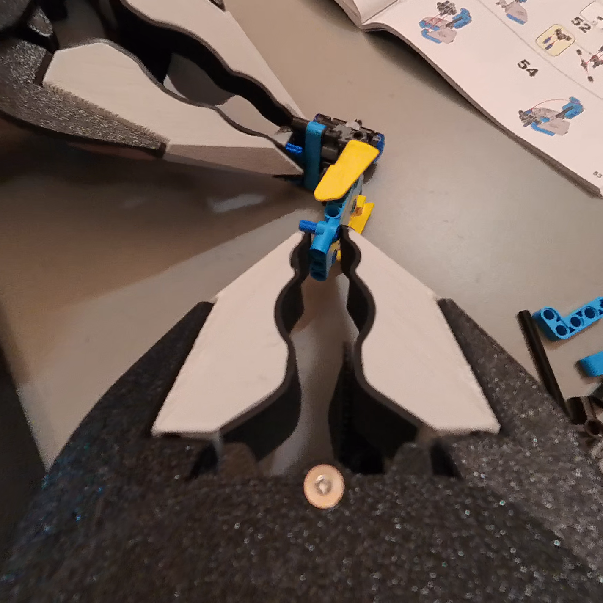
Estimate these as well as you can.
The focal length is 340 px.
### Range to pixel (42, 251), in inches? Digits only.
7.7

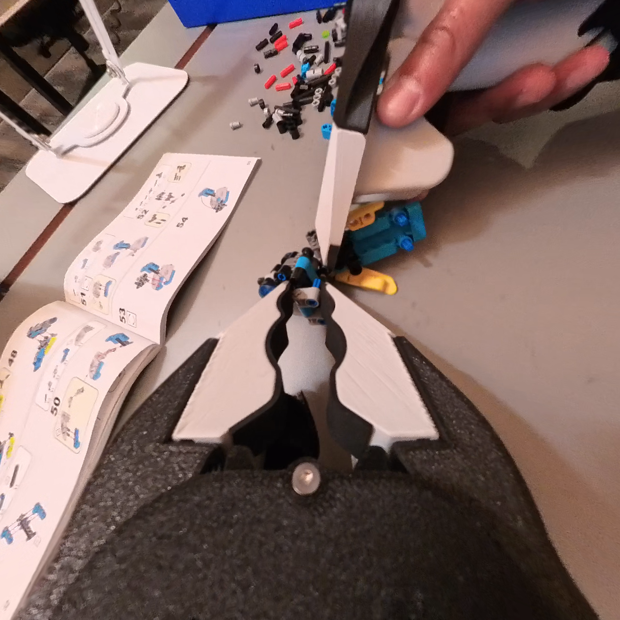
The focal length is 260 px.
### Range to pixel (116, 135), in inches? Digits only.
12.7

